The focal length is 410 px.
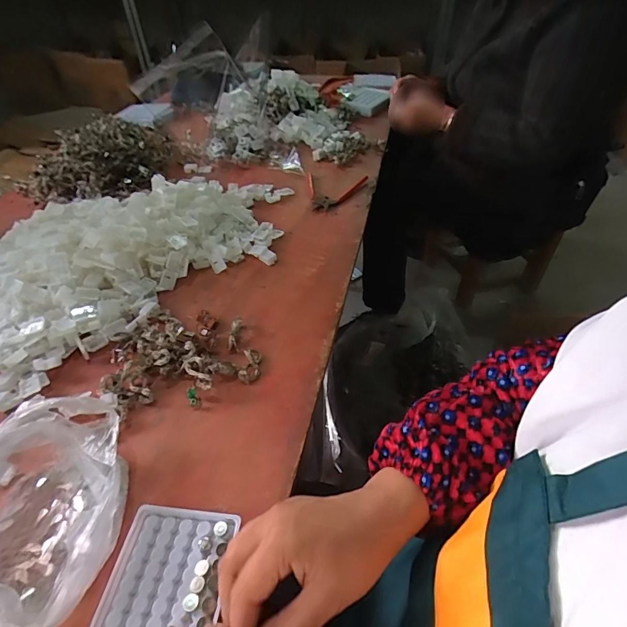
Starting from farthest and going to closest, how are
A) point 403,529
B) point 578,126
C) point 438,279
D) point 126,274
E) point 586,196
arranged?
point 438,279 > point 586,196 > point 578,126 > point 126,274 > point 403,529

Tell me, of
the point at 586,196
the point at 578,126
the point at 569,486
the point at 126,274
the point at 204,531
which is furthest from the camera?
the point at 586,196

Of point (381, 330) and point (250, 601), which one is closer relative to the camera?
point (250, 601)

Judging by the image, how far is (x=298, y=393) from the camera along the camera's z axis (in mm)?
450

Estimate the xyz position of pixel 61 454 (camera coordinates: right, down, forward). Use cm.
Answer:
(-24.9, 13.9, 40.3)

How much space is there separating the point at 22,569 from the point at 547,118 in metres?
1.02

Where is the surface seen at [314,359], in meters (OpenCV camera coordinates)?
(0.002, 0.054, 0.481)

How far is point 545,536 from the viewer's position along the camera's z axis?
22.6cm

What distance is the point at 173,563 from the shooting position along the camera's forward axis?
13.18 inches

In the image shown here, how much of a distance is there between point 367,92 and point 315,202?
0.55 metres

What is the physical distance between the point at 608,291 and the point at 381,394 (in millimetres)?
1444

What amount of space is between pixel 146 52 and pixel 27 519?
105.41 inches

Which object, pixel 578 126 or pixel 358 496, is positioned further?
pixel 578 126

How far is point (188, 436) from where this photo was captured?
419 mm

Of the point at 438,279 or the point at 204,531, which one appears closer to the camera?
the point at 204,531

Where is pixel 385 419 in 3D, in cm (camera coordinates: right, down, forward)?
(13.4, 19.9, 76.4)

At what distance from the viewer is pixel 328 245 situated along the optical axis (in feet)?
2.13

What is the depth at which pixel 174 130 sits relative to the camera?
0.92 meters

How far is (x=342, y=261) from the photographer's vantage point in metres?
0.62

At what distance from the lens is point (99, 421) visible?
15.49 inches

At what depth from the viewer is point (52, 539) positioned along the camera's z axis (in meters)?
0.35

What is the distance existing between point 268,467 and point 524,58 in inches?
34.02

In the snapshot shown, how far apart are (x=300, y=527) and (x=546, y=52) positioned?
3.048 feet
